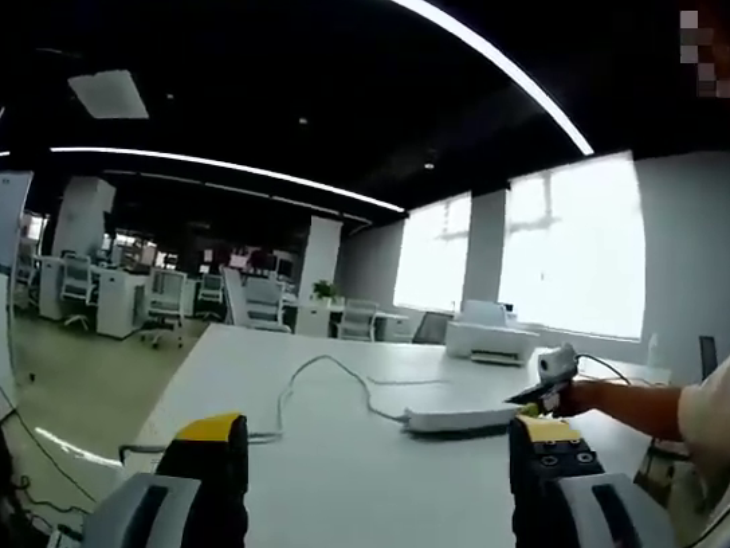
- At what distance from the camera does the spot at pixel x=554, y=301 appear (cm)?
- Approximately 240.6 cm.
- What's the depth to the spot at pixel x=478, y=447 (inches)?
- Approximately 13.2 in.
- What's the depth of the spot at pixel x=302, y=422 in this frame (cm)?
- Approximately 37.0 cm.
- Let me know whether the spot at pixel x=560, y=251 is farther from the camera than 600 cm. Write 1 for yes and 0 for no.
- 0
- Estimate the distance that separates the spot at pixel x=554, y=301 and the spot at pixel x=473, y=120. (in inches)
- Approximately 80.2 in.
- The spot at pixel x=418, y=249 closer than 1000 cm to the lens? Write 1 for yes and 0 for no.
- 1
